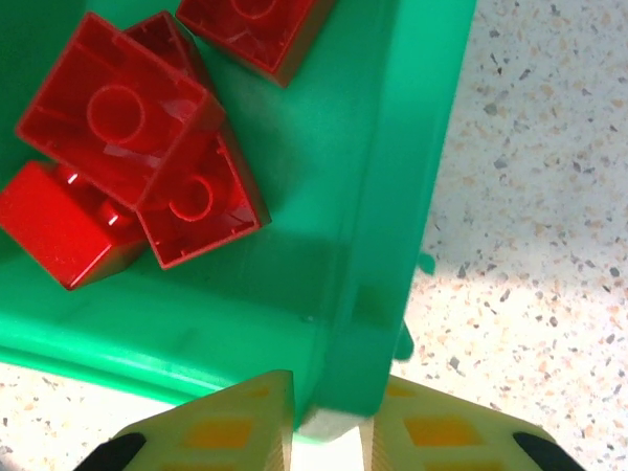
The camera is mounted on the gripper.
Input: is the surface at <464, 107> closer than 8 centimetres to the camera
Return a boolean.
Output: false
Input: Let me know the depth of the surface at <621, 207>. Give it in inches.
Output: 5.0
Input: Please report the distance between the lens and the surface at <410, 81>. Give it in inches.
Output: 2.2
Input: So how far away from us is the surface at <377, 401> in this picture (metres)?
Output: 0.062
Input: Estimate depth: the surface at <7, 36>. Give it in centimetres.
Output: 11.4
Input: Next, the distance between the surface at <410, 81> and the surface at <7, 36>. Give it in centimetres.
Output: 11.9
